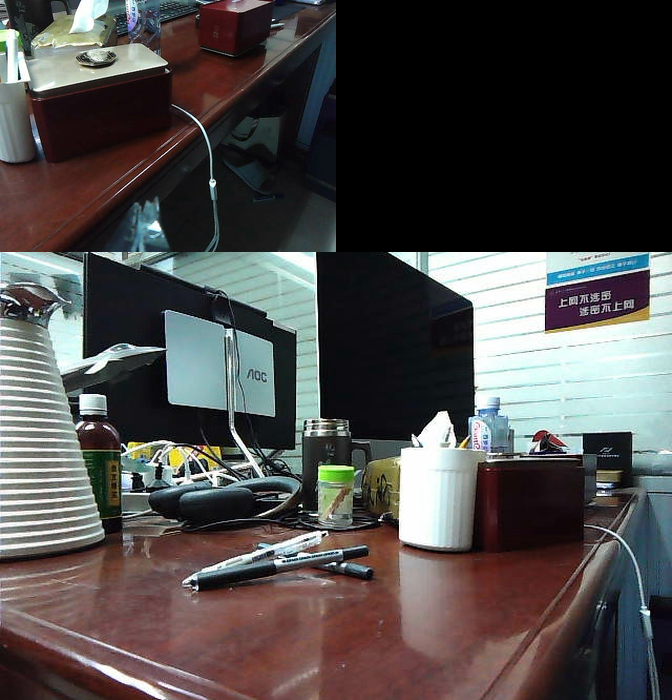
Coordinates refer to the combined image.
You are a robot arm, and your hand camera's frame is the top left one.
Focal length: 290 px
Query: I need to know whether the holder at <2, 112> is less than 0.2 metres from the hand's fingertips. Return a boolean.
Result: false
